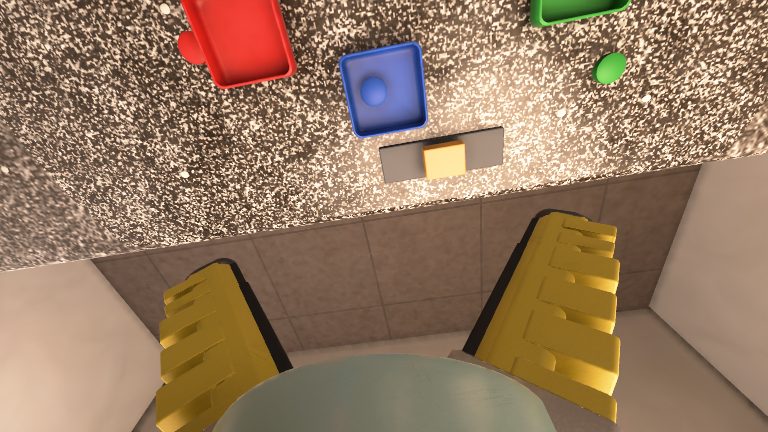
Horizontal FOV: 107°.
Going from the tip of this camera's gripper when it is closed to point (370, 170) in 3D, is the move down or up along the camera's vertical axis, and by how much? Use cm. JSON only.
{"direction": "up", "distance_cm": 8.3}

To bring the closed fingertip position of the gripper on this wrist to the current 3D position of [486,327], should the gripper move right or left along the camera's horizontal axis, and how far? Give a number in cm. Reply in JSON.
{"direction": "right", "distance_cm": 2.4}

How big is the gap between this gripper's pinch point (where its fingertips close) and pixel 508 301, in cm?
5.5

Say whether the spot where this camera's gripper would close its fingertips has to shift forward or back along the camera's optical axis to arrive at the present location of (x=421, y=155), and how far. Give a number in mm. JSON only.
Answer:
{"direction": "forward", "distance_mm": 257}

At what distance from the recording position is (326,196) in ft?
1.35

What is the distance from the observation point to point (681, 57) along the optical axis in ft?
1.09

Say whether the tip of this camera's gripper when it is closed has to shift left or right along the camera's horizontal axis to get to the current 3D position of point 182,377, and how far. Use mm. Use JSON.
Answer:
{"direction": "left", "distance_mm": 46}

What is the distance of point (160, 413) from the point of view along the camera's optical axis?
0.194 ft

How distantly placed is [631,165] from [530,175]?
136mm

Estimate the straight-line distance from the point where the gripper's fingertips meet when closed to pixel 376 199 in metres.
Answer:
0.30

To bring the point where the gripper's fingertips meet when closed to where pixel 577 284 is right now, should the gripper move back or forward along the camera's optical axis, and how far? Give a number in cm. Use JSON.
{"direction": "back", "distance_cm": 4.7}

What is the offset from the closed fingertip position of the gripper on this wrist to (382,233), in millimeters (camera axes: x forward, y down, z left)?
(1389, 72, 8)

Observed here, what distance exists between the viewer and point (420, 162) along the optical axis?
379 millimetres

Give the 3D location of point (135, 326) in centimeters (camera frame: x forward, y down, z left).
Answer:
(176.2, 68.0, 152.8)

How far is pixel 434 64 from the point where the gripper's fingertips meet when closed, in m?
0.30

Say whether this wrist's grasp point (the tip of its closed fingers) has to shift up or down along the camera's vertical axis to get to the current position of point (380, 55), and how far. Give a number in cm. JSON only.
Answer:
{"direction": "up", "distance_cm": 20.2}

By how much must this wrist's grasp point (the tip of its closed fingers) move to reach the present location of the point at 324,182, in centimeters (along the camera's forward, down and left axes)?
(28.5, -6.7, 8.4)

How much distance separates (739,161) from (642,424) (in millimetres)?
1211

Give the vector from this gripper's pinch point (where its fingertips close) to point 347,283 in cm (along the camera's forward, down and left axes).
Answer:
(155.2, 37.3, 21.3)

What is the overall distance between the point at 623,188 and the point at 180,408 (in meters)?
1.80
